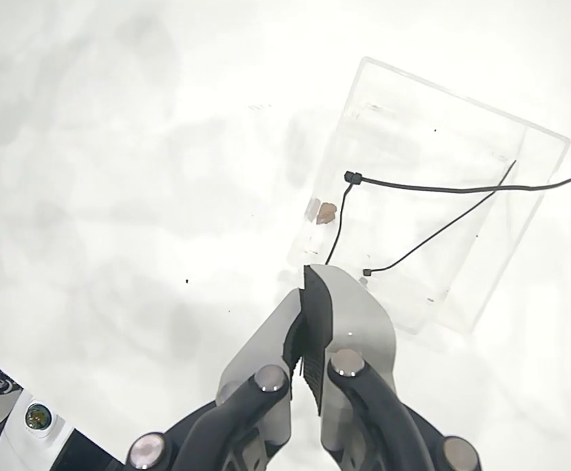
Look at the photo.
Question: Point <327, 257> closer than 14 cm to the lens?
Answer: No.

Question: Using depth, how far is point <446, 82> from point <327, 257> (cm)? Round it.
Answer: Looks like 12 cm.

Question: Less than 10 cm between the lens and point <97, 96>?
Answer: No.

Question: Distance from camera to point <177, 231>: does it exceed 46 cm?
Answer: No.

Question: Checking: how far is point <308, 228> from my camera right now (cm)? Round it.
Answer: 19 cm from the camera.

